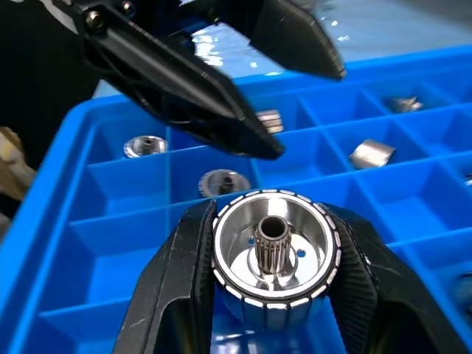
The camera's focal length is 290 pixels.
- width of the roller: 3 cm.
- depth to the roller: 8 cm.
